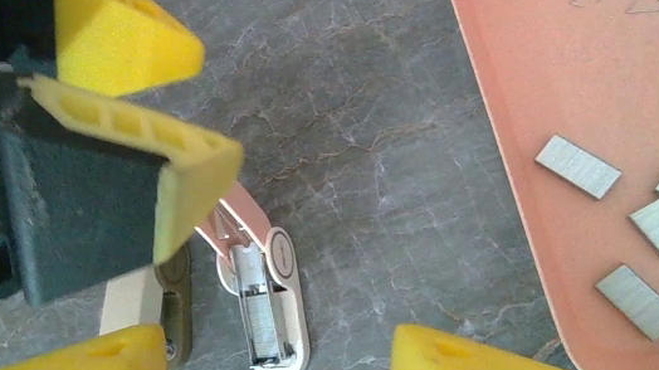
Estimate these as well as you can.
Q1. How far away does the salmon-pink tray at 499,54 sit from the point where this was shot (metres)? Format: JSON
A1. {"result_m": 0.199}

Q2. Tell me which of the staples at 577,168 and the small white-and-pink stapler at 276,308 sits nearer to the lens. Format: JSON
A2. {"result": "staples"}

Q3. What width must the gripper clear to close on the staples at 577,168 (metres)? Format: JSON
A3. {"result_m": 0.013}

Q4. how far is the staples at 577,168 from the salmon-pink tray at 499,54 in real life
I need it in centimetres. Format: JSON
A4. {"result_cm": 5.4}

